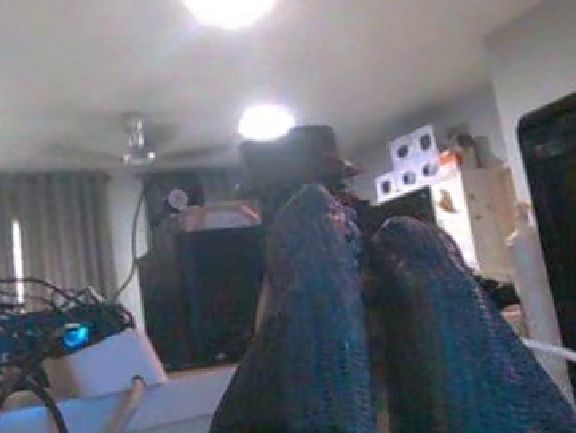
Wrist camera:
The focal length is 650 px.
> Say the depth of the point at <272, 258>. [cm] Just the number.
8.6
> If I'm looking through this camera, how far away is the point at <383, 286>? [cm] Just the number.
8.2
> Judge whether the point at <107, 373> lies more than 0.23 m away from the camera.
Yes.
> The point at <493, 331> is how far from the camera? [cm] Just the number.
6.9
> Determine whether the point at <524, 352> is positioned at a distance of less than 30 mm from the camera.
No.
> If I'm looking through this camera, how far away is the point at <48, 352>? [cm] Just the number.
53.5
